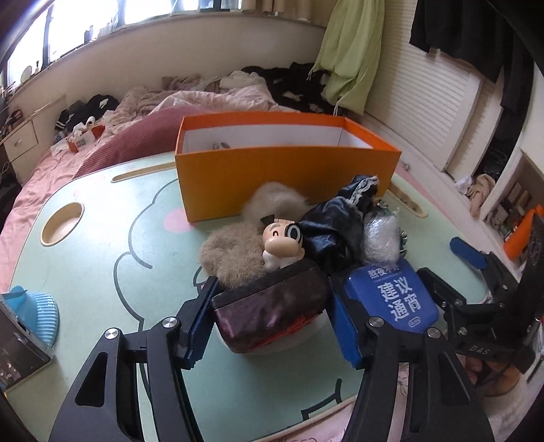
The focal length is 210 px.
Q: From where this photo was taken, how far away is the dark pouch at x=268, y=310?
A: 8.5 cm.
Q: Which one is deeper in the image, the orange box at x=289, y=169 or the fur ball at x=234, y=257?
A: The orange box.
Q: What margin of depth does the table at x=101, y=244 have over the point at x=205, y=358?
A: 4.8 cm.
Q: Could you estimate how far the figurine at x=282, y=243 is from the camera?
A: 12.3 cm.
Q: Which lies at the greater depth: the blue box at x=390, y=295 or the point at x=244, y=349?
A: The blue box at x=390, y=295.
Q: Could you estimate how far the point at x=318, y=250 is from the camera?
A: 13.1 cm.
